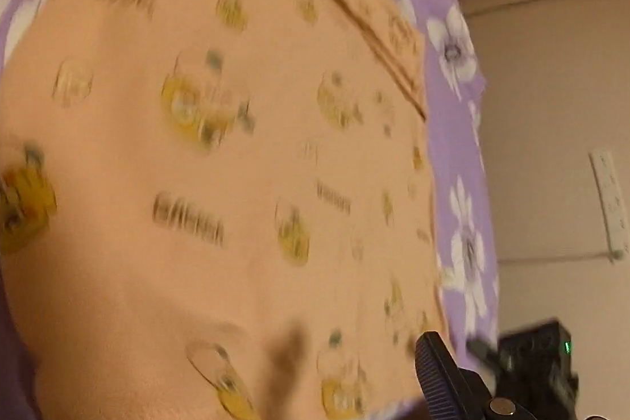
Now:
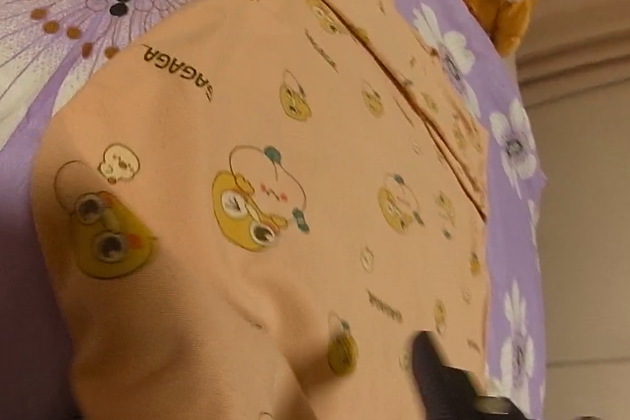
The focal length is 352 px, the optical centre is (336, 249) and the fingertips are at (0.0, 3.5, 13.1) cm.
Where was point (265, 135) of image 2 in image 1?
[206, 44]
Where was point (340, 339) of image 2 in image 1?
[291, 228]
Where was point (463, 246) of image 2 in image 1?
[404, 141]
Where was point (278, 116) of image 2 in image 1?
[218, 26]
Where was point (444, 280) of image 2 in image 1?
[388, 173]
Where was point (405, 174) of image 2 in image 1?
[342, 75]
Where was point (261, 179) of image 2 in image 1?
[205, 84]
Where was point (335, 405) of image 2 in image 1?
[294, 293]
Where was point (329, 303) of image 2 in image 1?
[278, 194]
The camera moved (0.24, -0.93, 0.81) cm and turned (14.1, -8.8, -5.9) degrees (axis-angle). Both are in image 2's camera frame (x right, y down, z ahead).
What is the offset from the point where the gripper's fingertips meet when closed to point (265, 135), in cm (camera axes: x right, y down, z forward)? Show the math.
In image 1: (206, 44)
Lens distortion: too large to triangulate
Depth: about 12.6 cm
Right of the camera: about -2.7 cm
Down from the camera: about -4.3 cm
From the fingertips = (right, down, depth) - fingertips = (-2.7, -4.3, 12.6) - (0.0, 3.5, 13.1) = (-2.7, -7.8, -0.5) cm
Between the fingers? no
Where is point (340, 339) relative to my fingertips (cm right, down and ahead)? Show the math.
In image 1: (291, 228)
Lens distortion: small
Corrected for the turn = (291, 228) rotated by (-14.1, 8.8, 5.9) degrees = (343, 313)
Parallax in y = 313 - 339 = -26 px
Pixels from centre = 313 - 249 = 64 px
Depth = (focal length * move down - pixels from centre * move ahead) / parallax = (352 * (-0.93) - 64 * 0.81) / (-26) = (-327.36 - 51.84) / (-26) = -379.2 / (-26) = 14.6 cm
Right of the camera = (x - centre x) * depth / focal length = (340 - 336) * 14.6 / 352 = 0.2 cm
Down from the camera = (y - centre y) * depth / focal length = (339 - 249) * 14.6 / 352 = 3.7 cm
From the fingertips = (right, down, depth) - fingertips = (0.2, 3.7, 14.6) - (0.0, 3.5, 13.1) = (0.2, 0.2, 1.5) cm
Between the fingers? maybe
